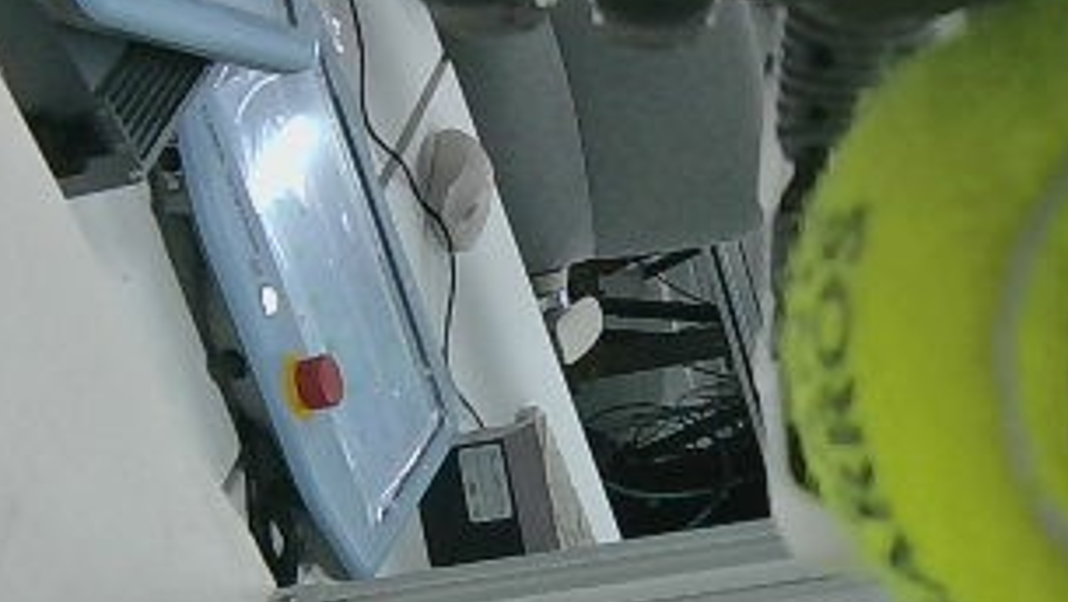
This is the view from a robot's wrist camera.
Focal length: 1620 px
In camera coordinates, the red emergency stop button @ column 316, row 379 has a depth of eight hundred fifty-three millimetres.
